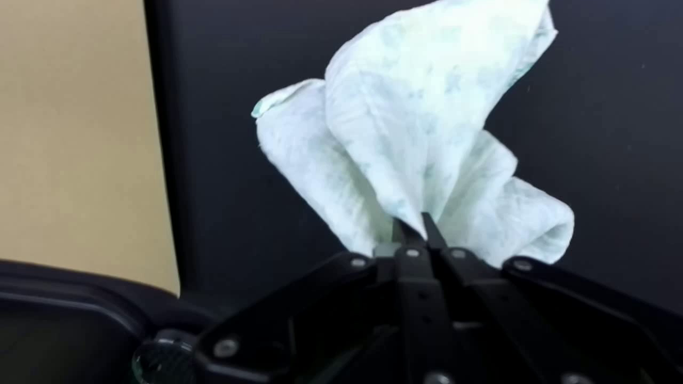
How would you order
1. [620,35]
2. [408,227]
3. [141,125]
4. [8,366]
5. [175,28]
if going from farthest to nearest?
1. [8,366]
2. [141,125]
3. [175,28]
4. [620,35]
5. [408,227]

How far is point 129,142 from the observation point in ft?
1.044

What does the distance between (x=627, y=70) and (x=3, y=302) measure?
586 mm

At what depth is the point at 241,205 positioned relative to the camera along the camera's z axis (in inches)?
13.25

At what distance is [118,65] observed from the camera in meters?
0.291

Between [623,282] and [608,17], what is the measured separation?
0.213m

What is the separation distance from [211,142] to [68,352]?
0.798 feet

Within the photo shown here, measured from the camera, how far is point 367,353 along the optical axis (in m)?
0.088

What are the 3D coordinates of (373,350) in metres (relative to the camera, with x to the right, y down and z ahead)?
(0.007, 0.035, 0.089)

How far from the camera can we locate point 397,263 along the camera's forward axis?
122 mm

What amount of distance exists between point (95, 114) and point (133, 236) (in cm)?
11.3

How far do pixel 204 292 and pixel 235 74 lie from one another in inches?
8.54

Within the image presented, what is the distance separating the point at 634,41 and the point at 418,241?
0.227 metres

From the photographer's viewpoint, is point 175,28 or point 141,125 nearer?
point 175,28

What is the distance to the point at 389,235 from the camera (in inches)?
6.63

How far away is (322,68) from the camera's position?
0.917 ft

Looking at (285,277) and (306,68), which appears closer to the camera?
(306,68)

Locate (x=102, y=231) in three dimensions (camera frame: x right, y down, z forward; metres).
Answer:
(-0.223, 0.035, 0.363)

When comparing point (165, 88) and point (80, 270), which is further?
point (80, 270)

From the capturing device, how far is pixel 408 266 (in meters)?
0.119

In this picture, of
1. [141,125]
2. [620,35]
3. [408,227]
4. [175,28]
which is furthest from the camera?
[141,125]

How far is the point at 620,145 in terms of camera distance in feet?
0.922

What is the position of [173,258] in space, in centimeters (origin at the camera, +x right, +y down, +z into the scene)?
(-15.9, 6.0, 36.5)
